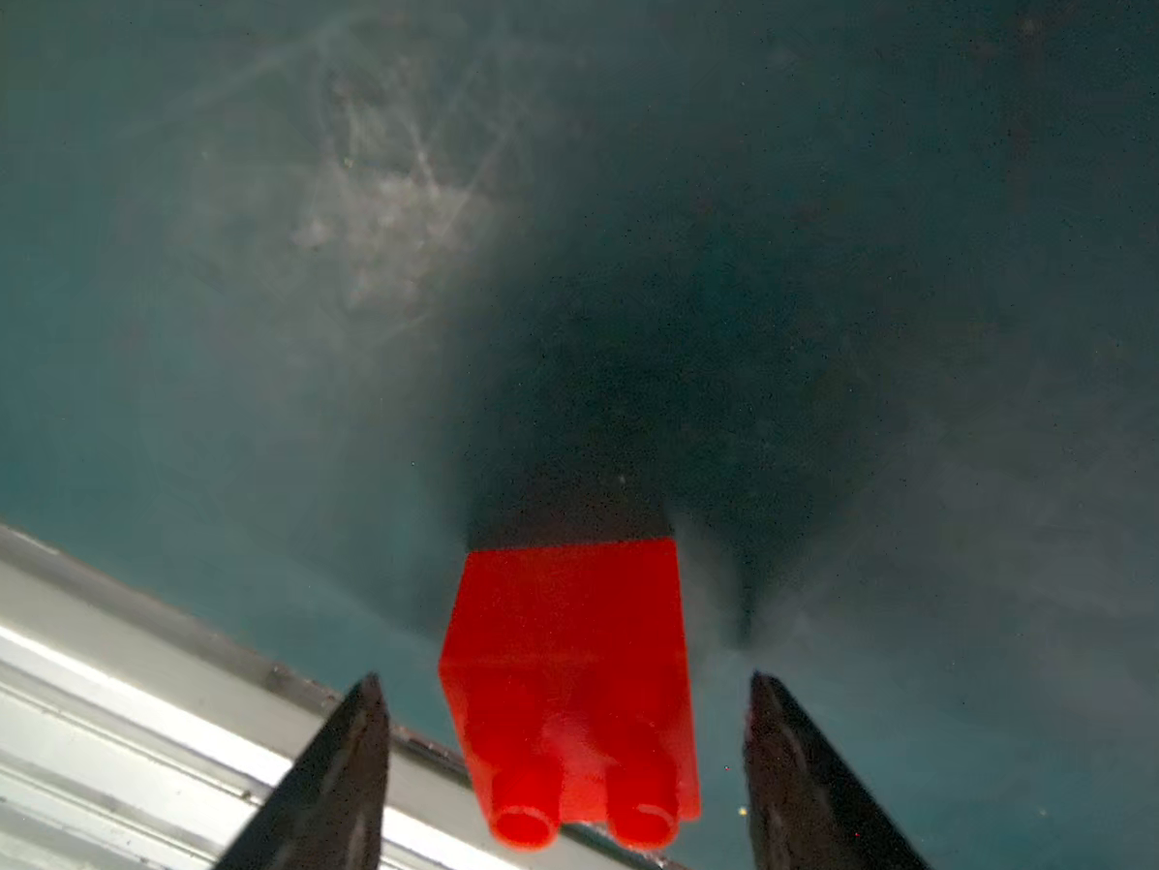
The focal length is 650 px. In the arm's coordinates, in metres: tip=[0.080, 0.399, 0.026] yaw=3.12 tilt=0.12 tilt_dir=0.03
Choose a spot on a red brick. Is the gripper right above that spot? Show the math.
Red brick: at (569, 636)
Where the gripper would land: (547, 725)
Error right in the picture ≈ 0.004 m
Error up in the picture ≈ 0.020 m
Picture right, in the arm's axes = (cos(yaw), sin(yaw)) = (cos(3.12), sin(3.12)) = (-1.000, 0.022)
Picture up, in the arm's axes = (-sin(yaw), cos(yaw)) = (-0.022, -1.000)
Move = error right · picture right + error up · picture up = 0.004 · (-1.000, 0.022) + 0.020 · (-0.022, -1.000) = (-0.004, -0.020) m
Target = tip + move = (0.080, 0.399) + (-0.004, -0.020) = (0.076, 0.379) m
Length of the move = √((-0.004)² + (-0.020)²) = 0.02040 m
Lined up (within 0.02 m)? 0.02040 ≥ 0.02, so no
